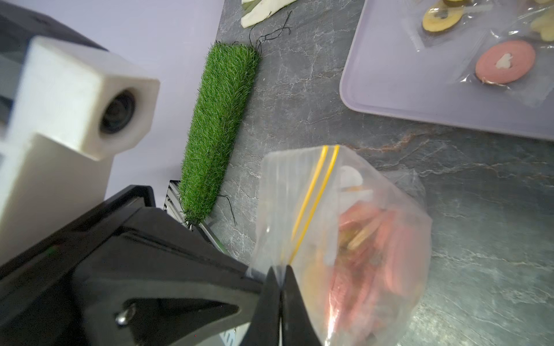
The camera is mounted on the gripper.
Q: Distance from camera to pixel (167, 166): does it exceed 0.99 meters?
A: Nope.
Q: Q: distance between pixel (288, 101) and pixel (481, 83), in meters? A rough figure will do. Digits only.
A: 0.22
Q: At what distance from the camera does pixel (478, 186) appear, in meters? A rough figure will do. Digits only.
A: 0.16
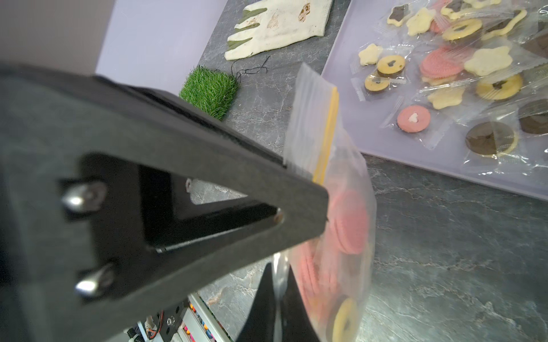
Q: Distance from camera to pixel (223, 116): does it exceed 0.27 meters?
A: Yep.
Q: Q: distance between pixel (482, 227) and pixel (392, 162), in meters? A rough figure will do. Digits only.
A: 0.09
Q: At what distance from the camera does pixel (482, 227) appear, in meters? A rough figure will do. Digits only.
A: 0.18
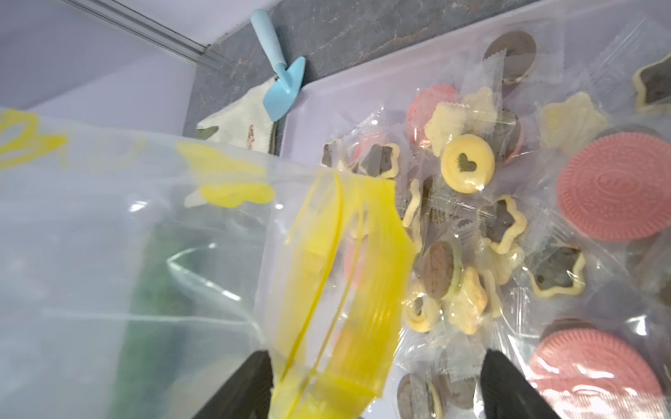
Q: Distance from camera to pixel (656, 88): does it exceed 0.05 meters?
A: Yep.
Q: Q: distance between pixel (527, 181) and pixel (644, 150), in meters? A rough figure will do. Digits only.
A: 0.05
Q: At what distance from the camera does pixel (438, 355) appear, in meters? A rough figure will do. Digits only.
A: 0.19
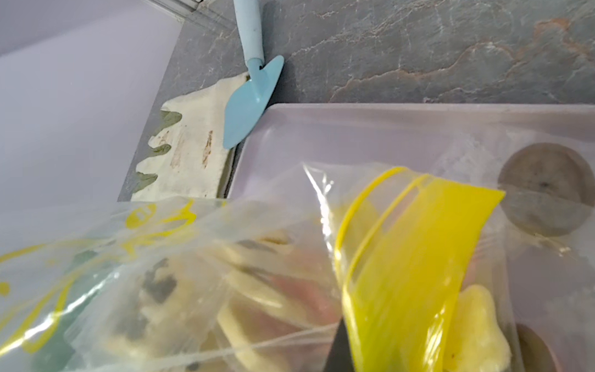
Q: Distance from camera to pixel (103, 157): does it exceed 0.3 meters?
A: Yep.
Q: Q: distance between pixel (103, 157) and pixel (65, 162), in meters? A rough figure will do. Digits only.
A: 0.05
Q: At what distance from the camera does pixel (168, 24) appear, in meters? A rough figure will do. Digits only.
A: 0.68
